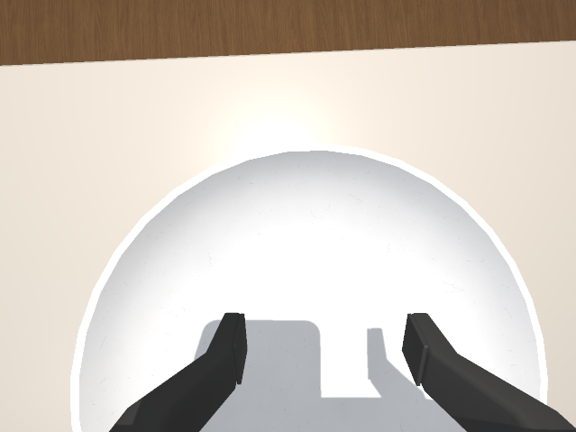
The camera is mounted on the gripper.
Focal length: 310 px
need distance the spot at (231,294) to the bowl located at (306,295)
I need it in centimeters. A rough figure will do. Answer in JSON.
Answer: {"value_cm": 4}
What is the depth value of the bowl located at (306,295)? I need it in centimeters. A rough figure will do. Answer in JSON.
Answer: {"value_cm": 16}
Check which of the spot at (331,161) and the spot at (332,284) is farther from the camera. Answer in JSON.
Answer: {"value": "spot at (332,284)"}
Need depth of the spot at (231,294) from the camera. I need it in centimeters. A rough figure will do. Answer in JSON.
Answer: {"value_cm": 16}
